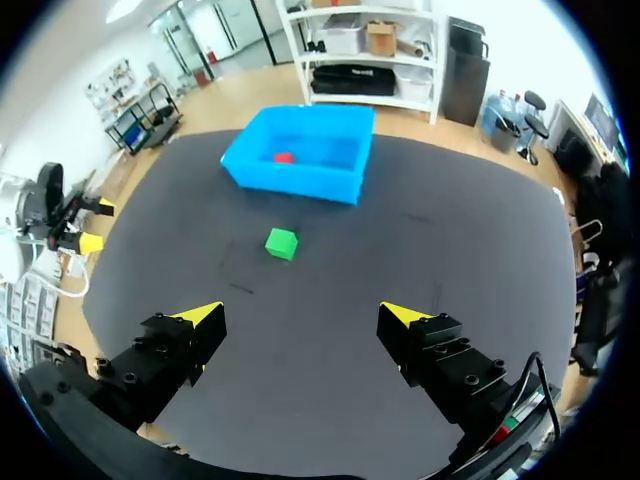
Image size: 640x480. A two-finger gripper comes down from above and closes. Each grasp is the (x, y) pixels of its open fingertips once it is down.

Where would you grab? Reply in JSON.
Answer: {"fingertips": [[261, 238], [308, 257]]}

